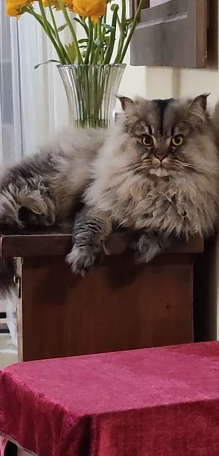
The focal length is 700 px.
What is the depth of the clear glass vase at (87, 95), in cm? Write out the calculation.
Edges: (56, 66), (125, 66)
Actual size ≈ 17.8 cm
Size in the image = 125 - 56 = 69 px
Distance from the camera = focal length · actual size / size in the image = 700 · 17.8 / 69 = 180.6 cm
